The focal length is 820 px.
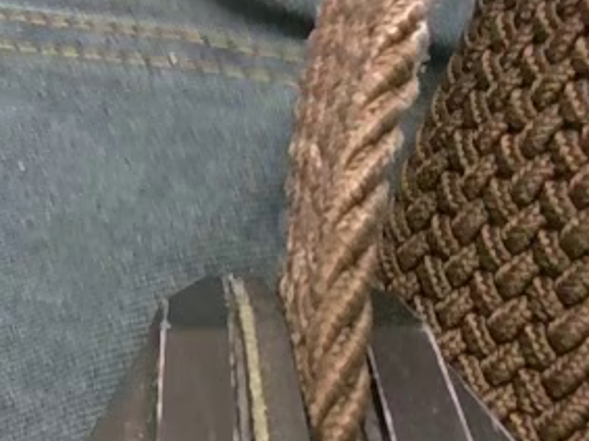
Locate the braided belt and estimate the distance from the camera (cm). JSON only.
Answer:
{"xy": [527, 144], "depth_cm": 9.7}

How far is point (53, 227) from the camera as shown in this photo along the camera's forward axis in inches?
5.41

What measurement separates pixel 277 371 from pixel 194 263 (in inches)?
2.64

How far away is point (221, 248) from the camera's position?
5.27 inches

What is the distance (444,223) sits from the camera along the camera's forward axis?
100mm

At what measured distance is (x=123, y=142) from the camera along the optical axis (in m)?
0.144

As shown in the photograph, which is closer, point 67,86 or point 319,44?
point 319,44

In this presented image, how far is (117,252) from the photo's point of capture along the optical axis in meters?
0.135

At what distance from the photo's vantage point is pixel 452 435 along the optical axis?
66mm

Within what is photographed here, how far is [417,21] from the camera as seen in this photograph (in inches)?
3.01

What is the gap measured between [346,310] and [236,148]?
0.077 meters

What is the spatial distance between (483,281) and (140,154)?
0.231ft

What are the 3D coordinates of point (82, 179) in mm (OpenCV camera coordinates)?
(-37, -7, 141)

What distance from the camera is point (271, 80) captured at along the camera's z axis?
0.484ft

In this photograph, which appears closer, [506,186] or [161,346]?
[161,346]

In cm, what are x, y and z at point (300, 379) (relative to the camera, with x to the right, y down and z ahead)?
(0.0, 1.3, 6.8)

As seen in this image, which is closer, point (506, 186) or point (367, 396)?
point (367, 396)
